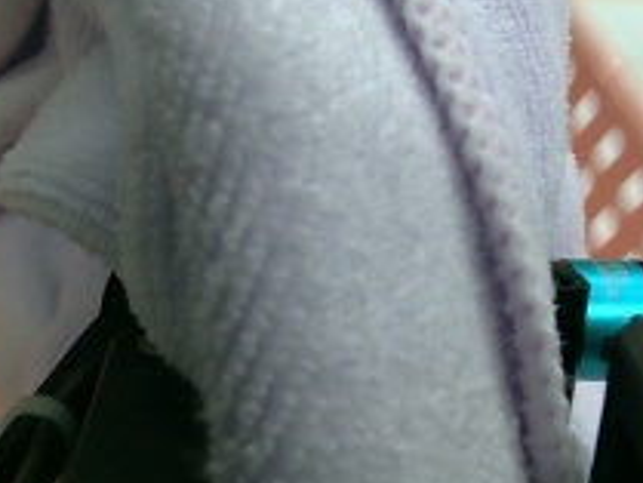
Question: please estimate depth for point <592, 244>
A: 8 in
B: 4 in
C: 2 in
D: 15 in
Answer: A: 8 in

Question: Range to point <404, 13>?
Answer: 2 in

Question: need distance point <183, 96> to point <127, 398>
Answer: 1 in

